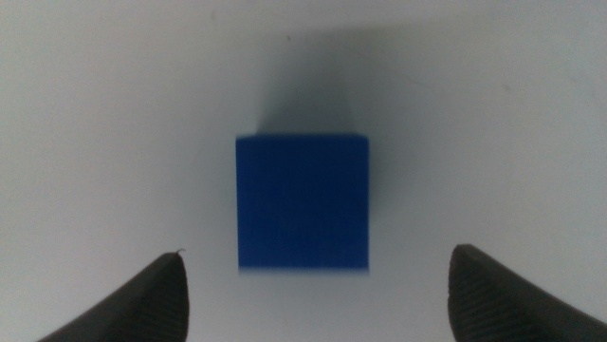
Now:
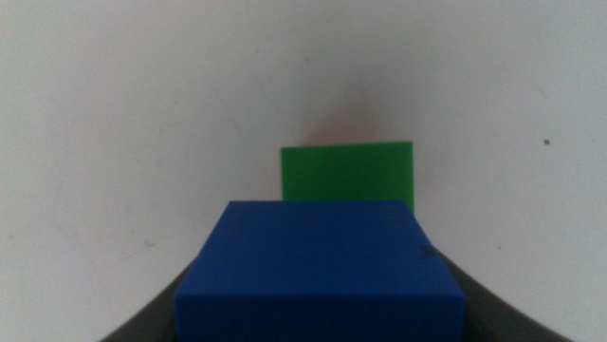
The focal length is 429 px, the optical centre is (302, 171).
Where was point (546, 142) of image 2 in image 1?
out of view
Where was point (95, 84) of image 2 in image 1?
out of view
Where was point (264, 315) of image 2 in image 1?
moved
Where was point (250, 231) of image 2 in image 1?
moved
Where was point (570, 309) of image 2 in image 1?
out of view
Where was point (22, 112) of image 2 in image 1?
out of view
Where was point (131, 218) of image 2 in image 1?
out of view
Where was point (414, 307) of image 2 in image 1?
on the gripper
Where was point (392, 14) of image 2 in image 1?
out of view
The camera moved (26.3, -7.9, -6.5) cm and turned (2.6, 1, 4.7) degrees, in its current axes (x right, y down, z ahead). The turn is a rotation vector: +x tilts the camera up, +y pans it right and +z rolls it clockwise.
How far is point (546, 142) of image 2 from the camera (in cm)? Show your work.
Same point in image 1: out of view, so can't triangulate
Depth by eye: about 25.6 cm
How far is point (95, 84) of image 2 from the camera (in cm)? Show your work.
Same point in image 1: out of view, so can't triangulate
Depth by eye: about 25.8 cm
